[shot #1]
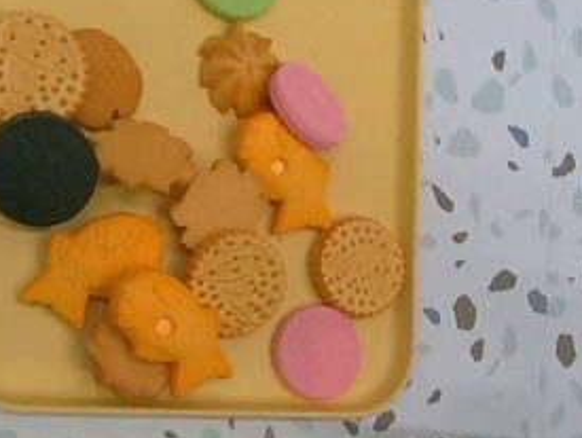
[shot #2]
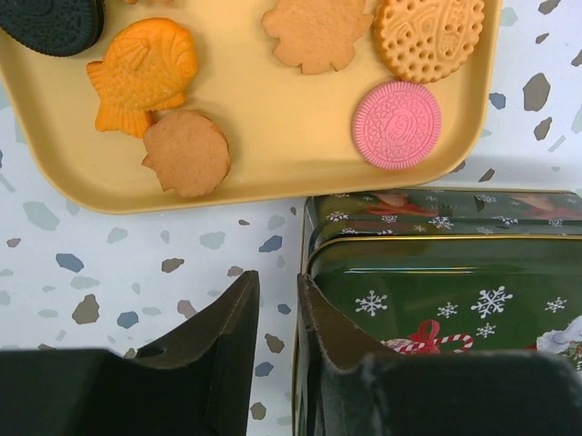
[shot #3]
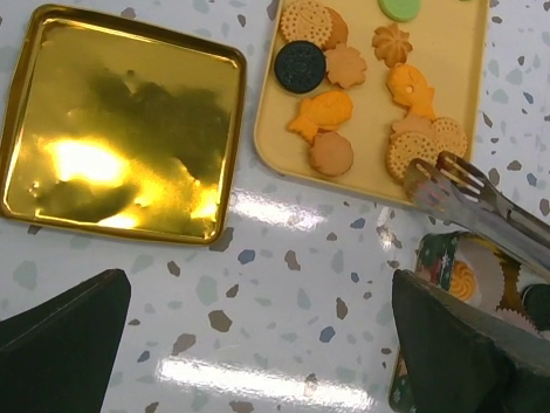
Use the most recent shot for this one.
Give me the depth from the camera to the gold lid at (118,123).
It's 0.374 metres away.
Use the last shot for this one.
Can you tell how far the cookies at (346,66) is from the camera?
Approximately 0.417 metres.
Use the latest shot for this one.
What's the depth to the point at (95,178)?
The point at (95,178) sits about 0.364 metres away.
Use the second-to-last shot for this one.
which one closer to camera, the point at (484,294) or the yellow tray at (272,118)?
the point at (484,294)
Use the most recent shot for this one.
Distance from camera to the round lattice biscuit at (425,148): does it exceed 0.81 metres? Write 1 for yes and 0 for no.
0
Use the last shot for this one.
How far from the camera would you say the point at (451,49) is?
0.469 metres or so.
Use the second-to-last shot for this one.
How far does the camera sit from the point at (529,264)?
The camera is 0.140 metres from the point at (529,264).
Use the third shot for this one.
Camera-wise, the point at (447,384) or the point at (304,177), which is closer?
The point at (447,384) is closer to the camera.
